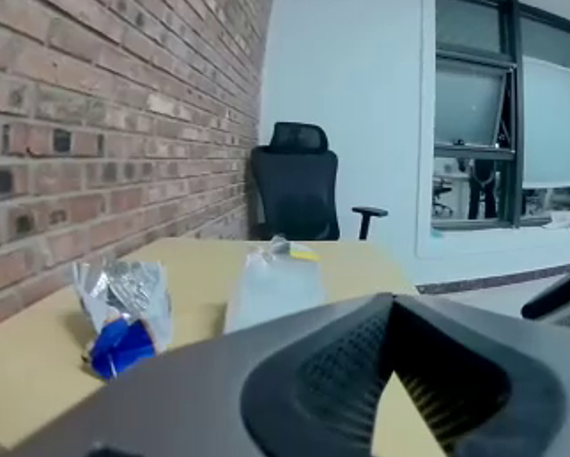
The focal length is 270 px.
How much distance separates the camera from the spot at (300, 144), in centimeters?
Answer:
151.1 centimeters.
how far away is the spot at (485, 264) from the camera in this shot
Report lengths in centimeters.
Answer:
163.2 centimeters.
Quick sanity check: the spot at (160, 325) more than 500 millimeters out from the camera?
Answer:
No.
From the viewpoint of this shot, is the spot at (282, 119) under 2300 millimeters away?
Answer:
Yes.
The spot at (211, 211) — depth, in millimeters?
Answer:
1123 millimeters.
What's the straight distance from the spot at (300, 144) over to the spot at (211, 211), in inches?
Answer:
26.5 inches.
